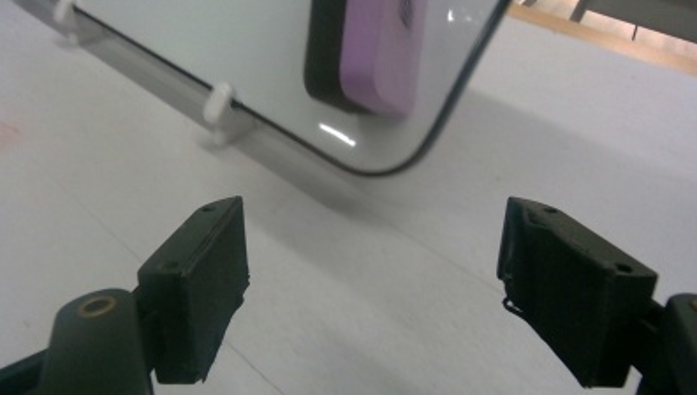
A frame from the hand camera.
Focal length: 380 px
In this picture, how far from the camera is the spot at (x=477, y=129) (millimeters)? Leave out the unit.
258
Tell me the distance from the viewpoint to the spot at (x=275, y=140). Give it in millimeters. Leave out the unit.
230
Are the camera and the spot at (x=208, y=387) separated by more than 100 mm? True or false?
true
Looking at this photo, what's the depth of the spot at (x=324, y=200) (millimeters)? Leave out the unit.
202
